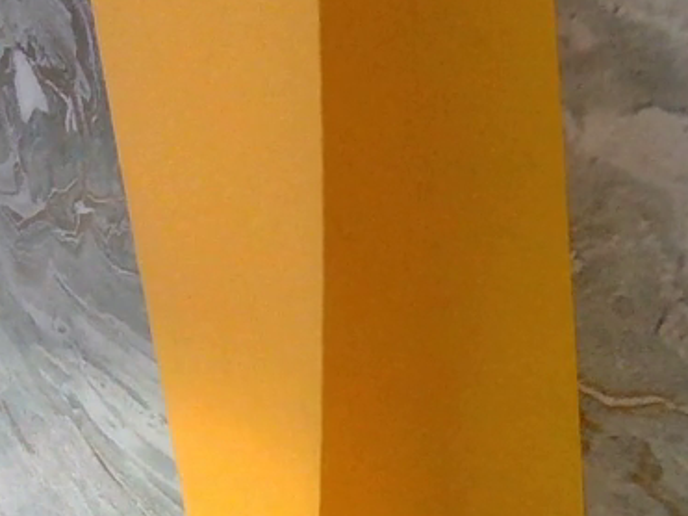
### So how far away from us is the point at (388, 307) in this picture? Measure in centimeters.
around 9.1 cm

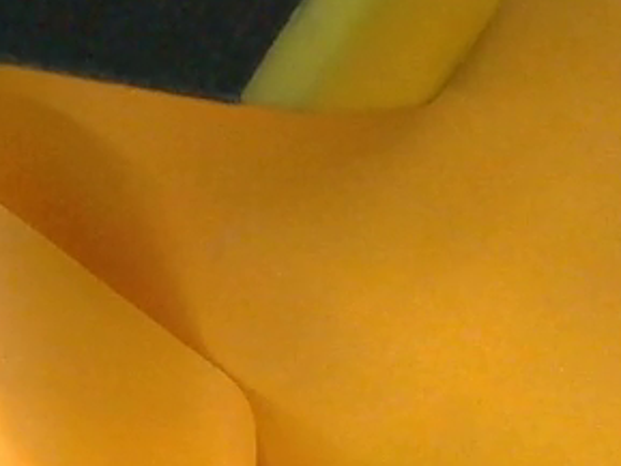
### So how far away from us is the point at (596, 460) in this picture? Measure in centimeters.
around 8.3 cm

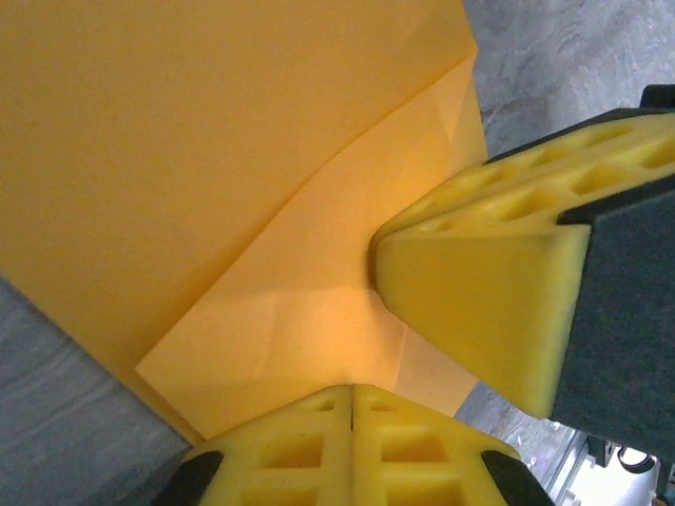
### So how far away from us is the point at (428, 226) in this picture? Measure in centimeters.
around 8.0 cm

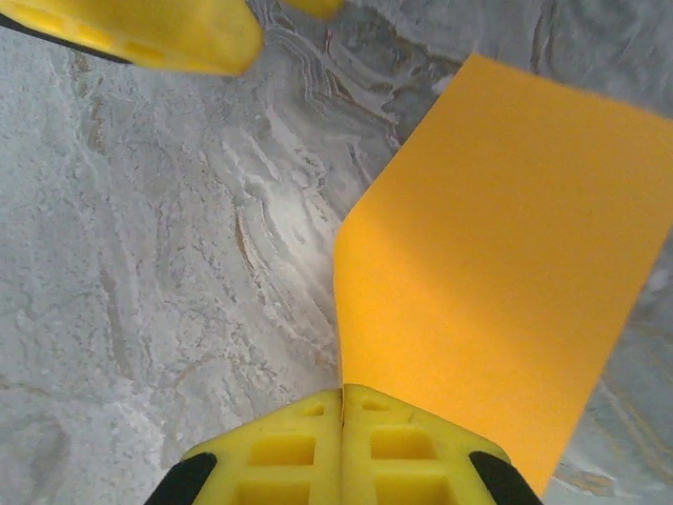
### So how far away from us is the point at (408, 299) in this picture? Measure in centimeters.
around 14.6 cm

